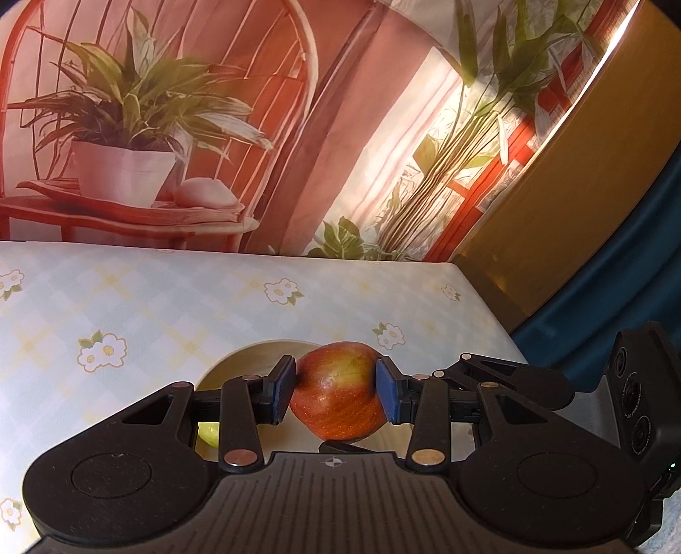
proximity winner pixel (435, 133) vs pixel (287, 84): Pixel (287, 84)
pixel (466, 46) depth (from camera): 12.8 inches
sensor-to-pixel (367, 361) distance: 6.1 inches
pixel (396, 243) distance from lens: 25.2 inches
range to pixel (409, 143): 18.0 inches
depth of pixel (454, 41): 12.5 inches
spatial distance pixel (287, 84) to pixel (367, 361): 12.7 inches
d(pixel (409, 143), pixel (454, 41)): 7.3 inches
